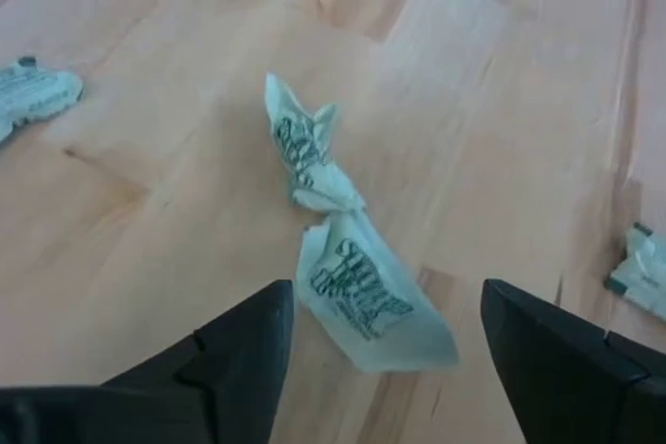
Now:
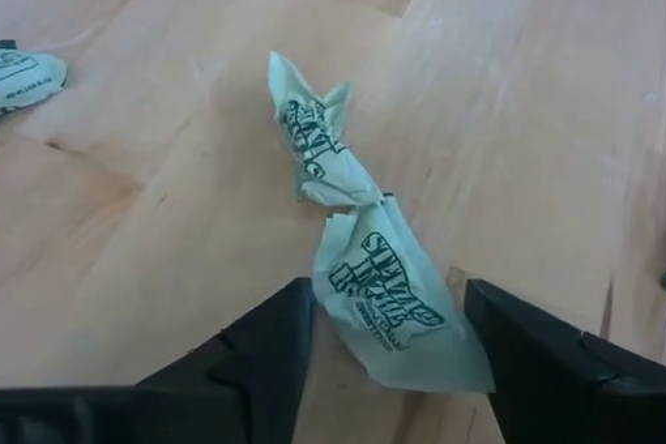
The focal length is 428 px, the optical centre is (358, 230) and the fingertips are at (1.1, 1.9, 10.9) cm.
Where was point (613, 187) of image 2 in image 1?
[565, 199]
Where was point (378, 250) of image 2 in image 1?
[350, 254]
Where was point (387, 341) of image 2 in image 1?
[366, 331]
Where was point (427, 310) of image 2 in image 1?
[398, 301]
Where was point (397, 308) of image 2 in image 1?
[372, 302]
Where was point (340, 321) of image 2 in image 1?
[324, 319]
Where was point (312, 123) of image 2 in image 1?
[303, 138]
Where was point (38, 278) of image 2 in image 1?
[54, 272]
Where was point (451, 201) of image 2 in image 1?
[423, 209]
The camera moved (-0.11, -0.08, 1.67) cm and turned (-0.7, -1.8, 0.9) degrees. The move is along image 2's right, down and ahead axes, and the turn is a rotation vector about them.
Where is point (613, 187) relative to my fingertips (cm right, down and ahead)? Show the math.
Same point in image 1: (565, 199)
Lens distortion: small
Corrected for the turn = (565, 199) rotated by (0.7, 1.8, -0.9) degrees = (582, 190)
Disparity in x = 582 − 613 = -31 px
Pixels from centre = 582 − 358 = 224 px
Depth = (focal length × move right − pixels from centre × move ahead) ÷ disparity = (428 × (-0.11) − 224 × 1.67) ÷ (-31) = (-47.08 − 374.08) ÷ (-31) = -421.16 ÷ (-31) = 13.6 cm
Right of the camera = (x − centre x) × depth ÷ focal length = (613 − 358) × 13.6 ÷ 428 = 8.1 cm
Down from the camera = (y − centre y) × depth ÷ focal length = (187 − 230) × 13.6 ÷ 428 = -1.4 cm
From the fingertips = (right, down, depth) − fingertips = (8.1, -1.4, 13.6) − (1.1, 1.9, 10.9) = (7.0, -3.3, 2.7) cm
Is that point where the fingertips would close? no
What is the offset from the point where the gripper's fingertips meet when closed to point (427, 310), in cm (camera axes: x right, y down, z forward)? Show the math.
Same point in image 1: (398, 301)
Lens distortion: small
Corrected for the turn = (398, 301) rotated by (0.7, 1.8, -0.9) degrees = (413, 295)
Disparity in y = 295 − 310 = -15 px
Pixels from centre = 295 − 230 = 65 px
Depth = (focal length × move down − pixels from centre × move ahead) ÷ disparity = (428 × (-0.08) − 65 × 1.67) ÷ (-15) = (-34.24 − 108.55) ÷ (-15) = -142.79 ÷ (-15) = 9.5 cm
Right of the camera = (x − centre x) × depth ÷ focal length = (427 − 358) × 9.5 ÷ 428 = 1.5 cm
Down from the camera = (y − centre y) × depth ÷ focal length = (310 − 230) × 9.5 ÷ 428 = 1.8 cm
From the fingertips = (right, down, depth) − fingertips = (1.5, 1.8, 9.5) − (1.1, 1.9, 10.9) = (0.4, -0.1, -1.4) cm
Is that point where the fingertips would close? yes
